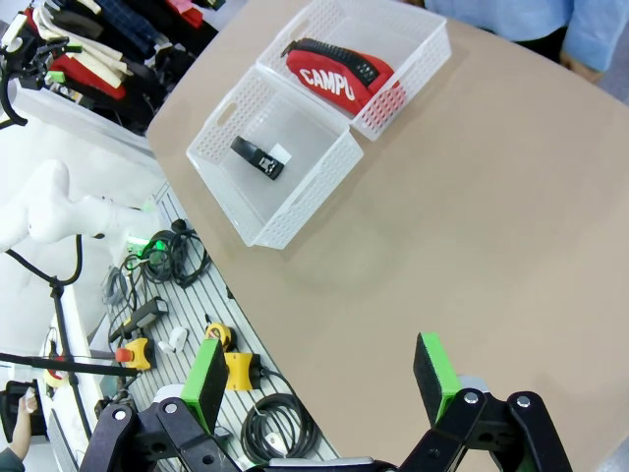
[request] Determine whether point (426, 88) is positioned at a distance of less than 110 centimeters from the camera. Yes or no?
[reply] yes
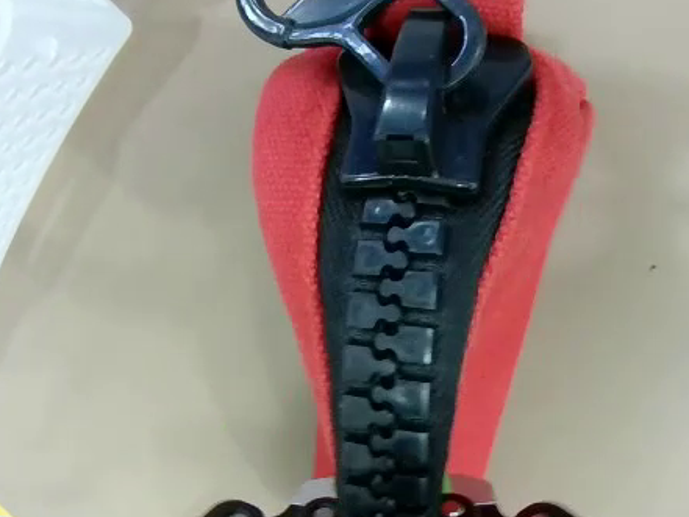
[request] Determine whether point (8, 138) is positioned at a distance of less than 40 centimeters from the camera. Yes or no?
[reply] yes
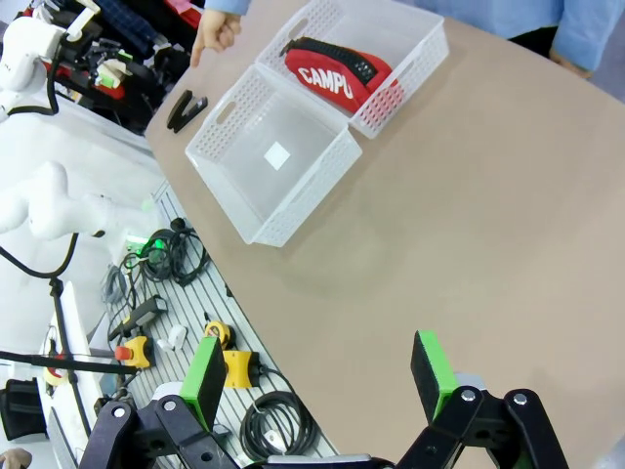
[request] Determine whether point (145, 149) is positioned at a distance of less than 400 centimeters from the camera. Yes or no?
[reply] yes
